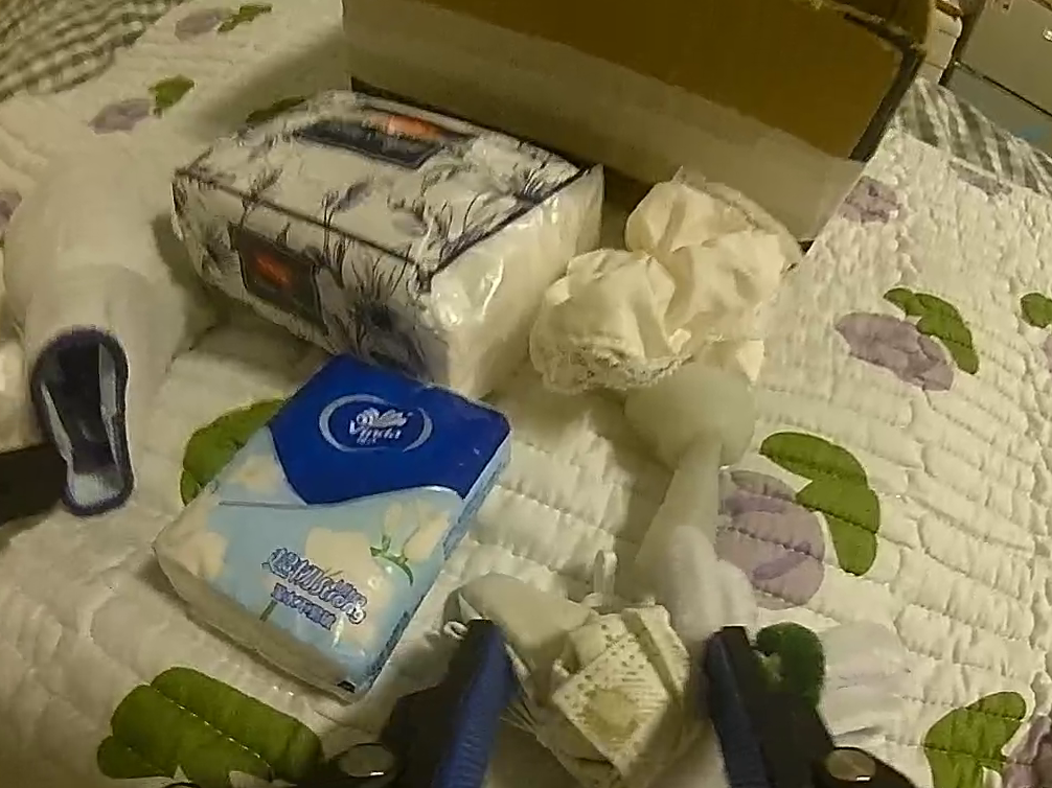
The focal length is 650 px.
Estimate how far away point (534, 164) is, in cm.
16.6
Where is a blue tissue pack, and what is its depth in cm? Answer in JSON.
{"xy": [347, 505], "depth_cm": 11.8}
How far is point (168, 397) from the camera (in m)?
0.162
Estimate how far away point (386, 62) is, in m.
0.210
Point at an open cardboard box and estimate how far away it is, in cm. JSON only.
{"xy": [640, 14], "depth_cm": 16.3}
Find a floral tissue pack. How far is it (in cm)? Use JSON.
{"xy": [389, 233], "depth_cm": 14.0}
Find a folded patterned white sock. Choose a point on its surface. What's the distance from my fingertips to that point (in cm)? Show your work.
Where the fingertips would meet: pixel (611, 650), depth ≈ 12.9 cm
Folded patterned white sock: pixel (609, 703), depth ≈ 10.7 cm
Ahead = object depth - fingertip depth = 10.7 - 12.9 = -2.2 cm
Right of the fingertips ≈ -0.1 cm
Down from the fingertips ≈ 0.3 cm
Distance = √(ahead² + right² + down²) = √((-2.2)² + (-0.1)² + 0.3²) = 2.2 cm
